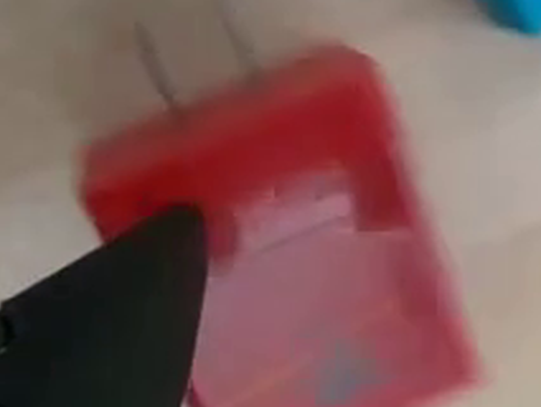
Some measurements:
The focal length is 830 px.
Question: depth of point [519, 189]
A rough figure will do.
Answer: 15 cm

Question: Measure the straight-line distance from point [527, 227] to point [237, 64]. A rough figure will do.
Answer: 6 cm

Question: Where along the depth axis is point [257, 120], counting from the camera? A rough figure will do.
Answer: 11 cm

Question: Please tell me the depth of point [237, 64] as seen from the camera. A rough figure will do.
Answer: 14 cm

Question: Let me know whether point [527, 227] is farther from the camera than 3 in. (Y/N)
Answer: Y

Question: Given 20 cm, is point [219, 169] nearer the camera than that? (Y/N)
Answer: Y

